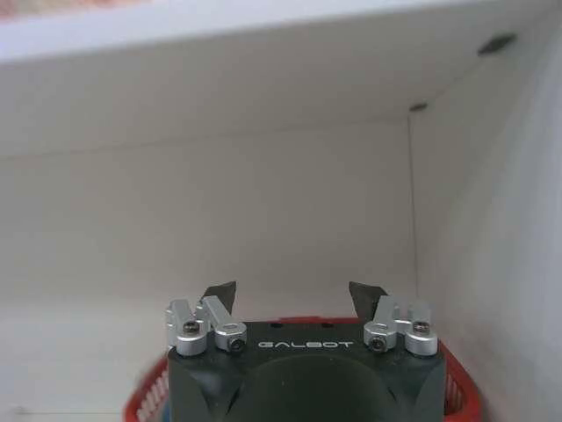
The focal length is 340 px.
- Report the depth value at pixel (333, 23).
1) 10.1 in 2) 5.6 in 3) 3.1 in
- 2)
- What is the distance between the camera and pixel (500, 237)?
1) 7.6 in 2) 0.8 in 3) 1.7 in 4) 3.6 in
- 1)
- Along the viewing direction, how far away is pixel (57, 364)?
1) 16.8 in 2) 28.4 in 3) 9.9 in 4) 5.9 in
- 1)
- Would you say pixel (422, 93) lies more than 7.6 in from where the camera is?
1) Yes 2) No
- 1)
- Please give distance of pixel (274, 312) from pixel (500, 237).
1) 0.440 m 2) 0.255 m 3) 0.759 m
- 2)
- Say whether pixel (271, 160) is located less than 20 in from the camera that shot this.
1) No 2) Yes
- 2)
